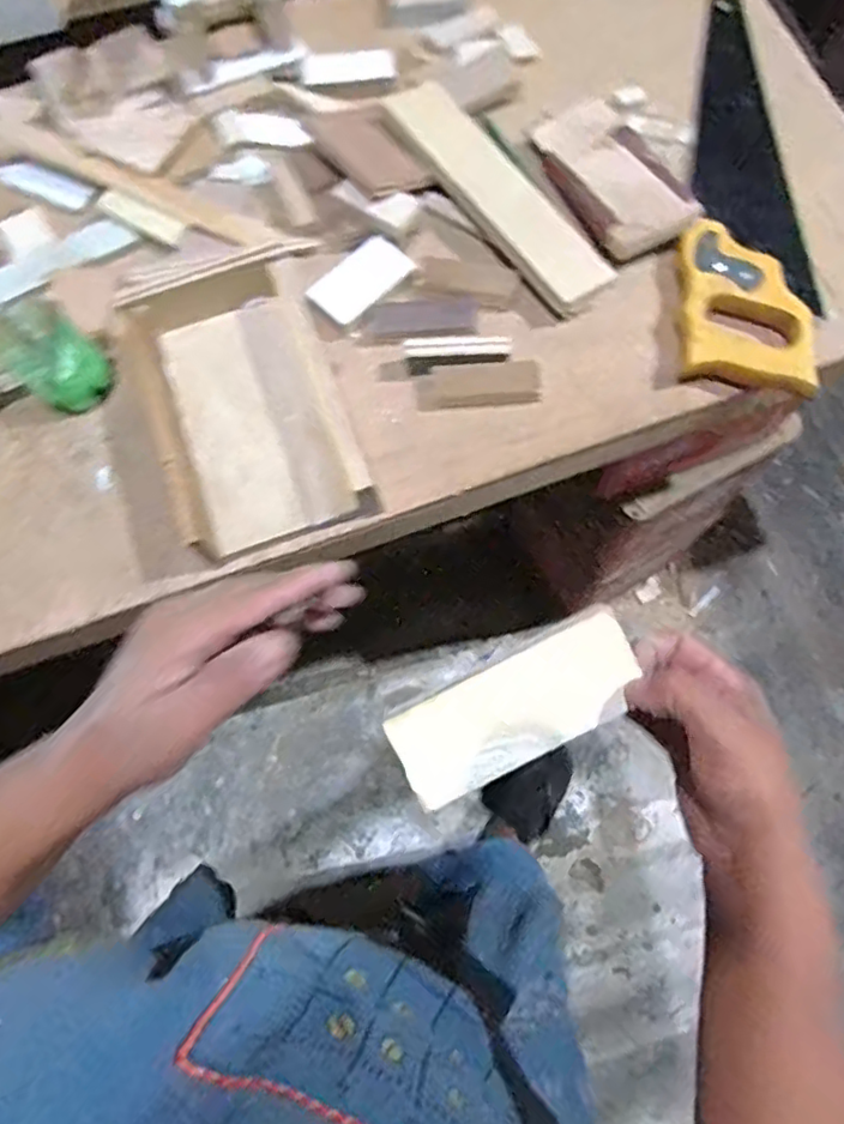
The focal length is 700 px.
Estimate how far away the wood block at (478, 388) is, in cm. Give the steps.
Edges: (415, 391), (541, 381)
True size ≈ 9.6 cm
Size in pixels = √((541 − 415)² + (391 − 381)²) = 126 px
Distance = focal length × true size ÷ size in pixels = 700 × 9.6 ÷ 126 = 53.3 cm
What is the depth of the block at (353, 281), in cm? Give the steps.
Edges: (322, 313), (399, 248)
True size ≈ 7.9 cm
Size in pixels = √((399 − 322)² + (313 − 248)²) = 101 px
Distance = focal length × true size ÷ size in pixels = 700 × 7.9 ÷ 101 = 54.8 cm
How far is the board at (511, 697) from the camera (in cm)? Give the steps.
Edges: (403, 770), (632, 649)
True size ≈ 13.2 cm
Size in pixels = √((632 − 403)² + (770 − 649)²) = 259 px
Distance = focal length × true size ÷ size in pixels = 700 × 13.2 ÷ 259 = 35.7 cm
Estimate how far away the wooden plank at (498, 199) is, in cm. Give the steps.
Edges: (398, 92), (590, 299)
True size ≈ 23.3 cm
Size in pixels = √((590 − 398)² + (299 − 92)²) = 282 px
Distance = focal length × true size ÷ size in pixels = 700 × 23.3 ÷ 282 = 57.8 cm
